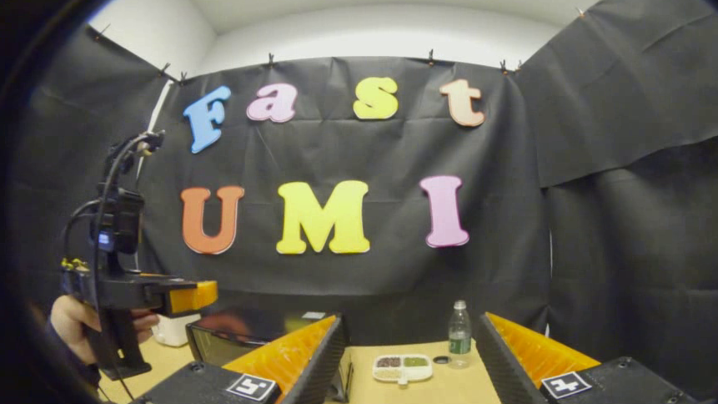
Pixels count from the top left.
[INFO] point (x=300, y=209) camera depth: 102.6 cm
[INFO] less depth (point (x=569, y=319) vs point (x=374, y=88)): point (x=569, y=319)
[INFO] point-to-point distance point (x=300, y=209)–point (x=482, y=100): 100.2 cm
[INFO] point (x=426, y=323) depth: 88.8 cm
